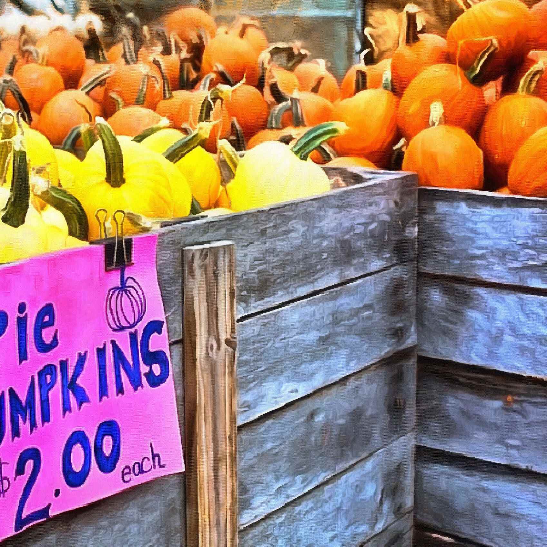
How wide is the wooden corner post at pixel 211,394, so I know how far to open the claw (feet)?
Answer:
about 0.2 ft
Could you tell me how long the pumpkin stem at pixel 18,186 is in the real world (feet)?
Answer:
about 0.3 ft
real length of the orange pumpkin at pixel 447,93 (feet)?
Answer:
about 0.6 ft
